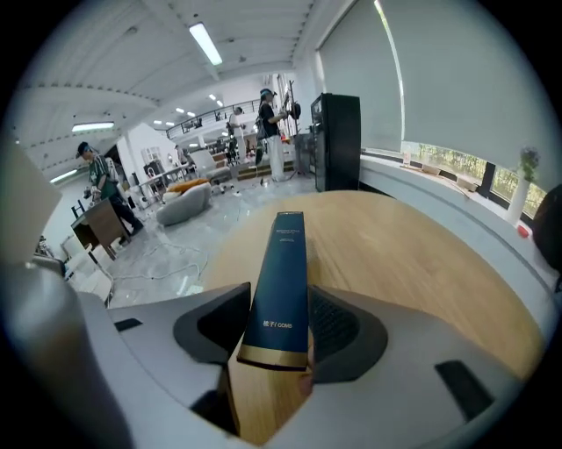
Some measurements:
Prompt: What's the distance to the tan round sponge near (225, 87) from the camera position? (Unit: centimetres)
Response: I'd need a view that shows the tan round sponge, and this one doesn't.

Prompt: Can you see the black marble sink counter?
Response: no

